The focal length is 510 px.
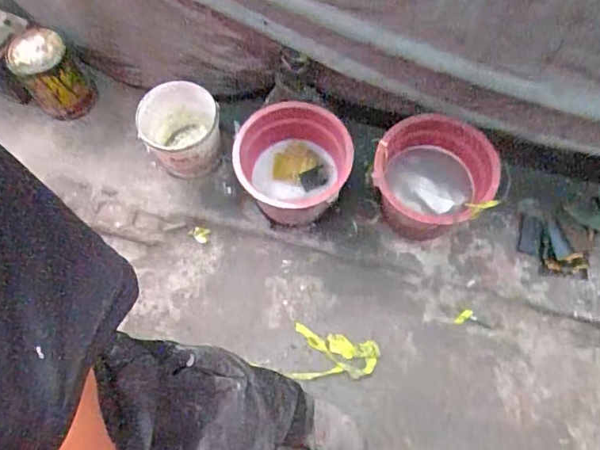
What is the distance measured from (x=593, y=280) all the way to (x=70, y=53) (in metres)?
1.539

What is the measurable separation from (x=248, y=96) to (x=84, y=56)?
50.4 cm

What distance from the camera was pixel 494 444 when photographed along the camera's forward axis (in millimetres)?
1289

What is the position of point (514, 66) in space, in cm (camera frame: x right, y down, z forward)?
(48.1, -35.4, 114.9)

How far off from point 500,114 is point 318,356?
2.539ft

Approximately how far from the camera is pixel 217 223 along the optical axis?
1509mm

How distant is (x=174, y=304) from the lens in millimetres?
1419

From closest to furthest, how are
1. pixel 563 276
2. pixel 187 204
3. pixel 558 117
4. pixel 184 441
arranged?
pixel 184 441, pixel 558 117, pixel 563 276, pixel 187 204

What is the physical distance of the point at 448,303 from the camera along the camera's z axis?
4.553 feet

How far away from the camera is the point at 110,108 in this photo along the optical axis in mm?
1613

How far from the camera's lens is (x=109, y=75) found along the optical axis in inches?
62.92

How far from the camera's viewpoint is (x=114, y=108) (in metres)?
1.628

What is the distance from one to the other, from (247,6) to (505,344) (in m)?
1.074

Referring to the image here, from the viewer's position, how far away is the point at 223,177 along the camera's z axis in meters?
1.474

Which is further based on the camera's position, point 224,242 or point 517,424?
point 224,242

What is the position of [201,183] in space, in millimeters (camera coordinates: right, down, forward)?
(-287, -121, 1498)

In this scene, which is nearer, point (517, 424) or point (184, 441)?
point (184, 441)

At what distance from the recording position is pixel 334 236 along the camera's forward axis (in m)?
1.433

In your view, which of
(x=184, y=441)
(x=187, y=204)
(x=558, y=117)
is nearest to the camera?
(x=184, y=441)

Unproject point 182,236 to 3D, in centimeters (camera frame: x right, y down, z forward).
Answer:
(-34.1, 3.3, 149.2)

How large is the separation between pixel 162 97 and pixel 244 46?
316 mm

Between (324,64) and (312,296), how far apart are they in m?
0.620
